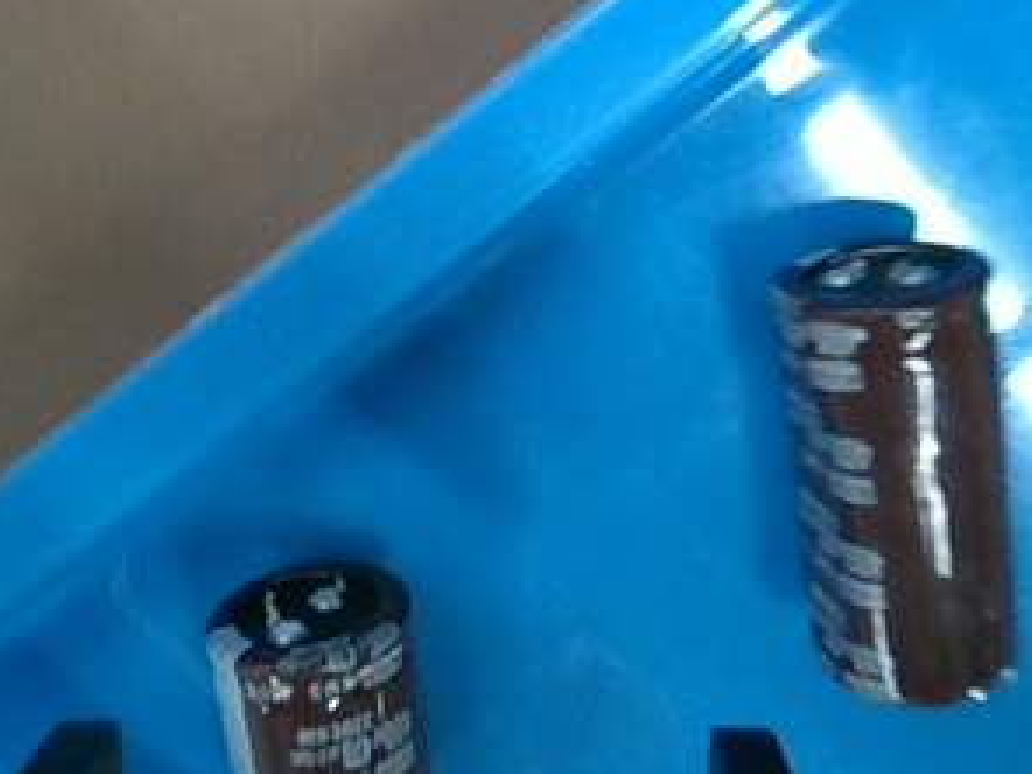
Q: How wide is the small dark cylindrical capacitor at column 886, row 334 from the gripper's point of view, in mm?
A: 27 mm
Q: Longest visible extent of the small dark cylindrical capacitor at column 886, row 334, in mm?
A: 64 mm
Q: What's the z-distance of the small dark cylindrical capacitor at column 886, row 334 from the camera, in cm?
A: 17.4 cm
